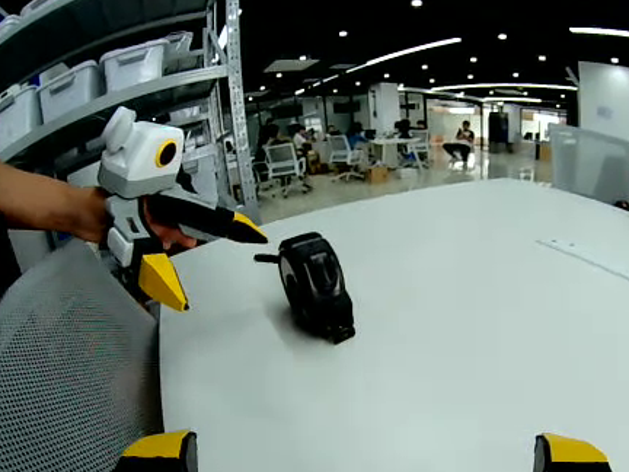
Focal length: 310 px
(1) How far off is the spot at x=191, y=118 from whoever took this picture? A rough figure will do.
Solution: 213 cm
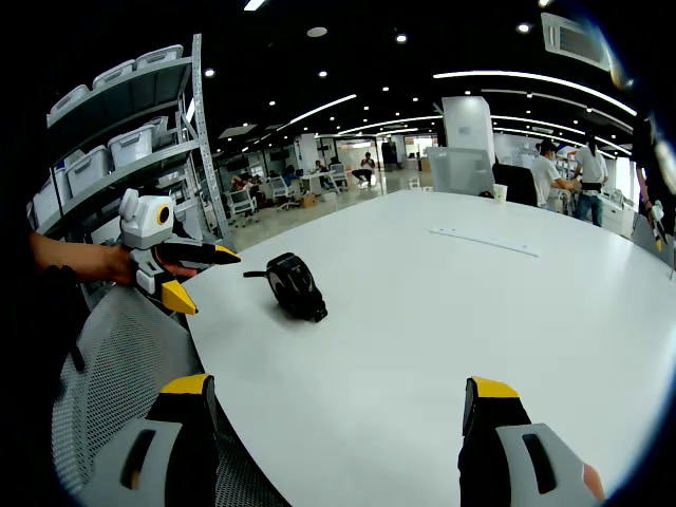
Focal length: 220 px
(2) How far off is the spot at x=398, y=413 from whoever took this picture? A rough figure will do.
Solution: 17 cm
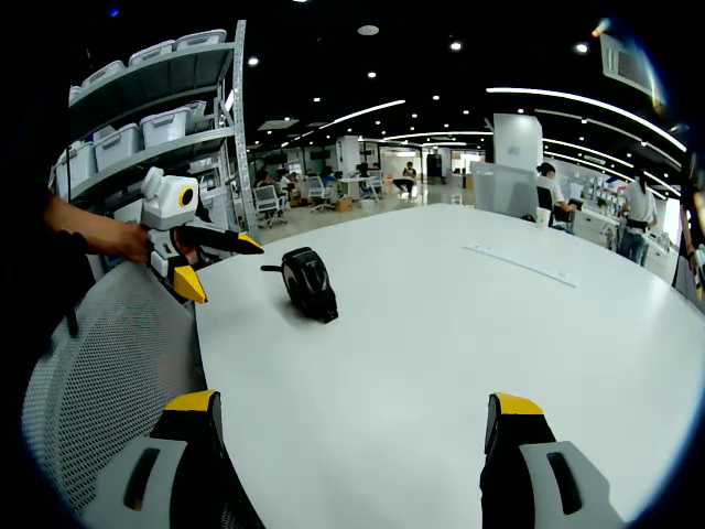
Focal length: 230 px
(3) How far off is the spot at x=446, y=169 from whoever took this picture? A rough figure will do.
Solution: 496 cm
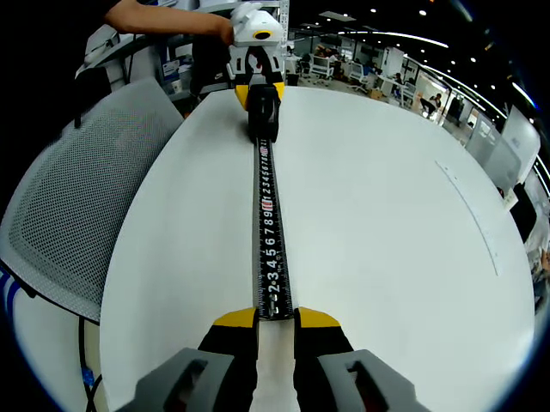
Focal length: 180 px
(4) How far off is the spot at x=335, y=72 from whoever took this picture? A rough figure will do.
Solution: 353 cm
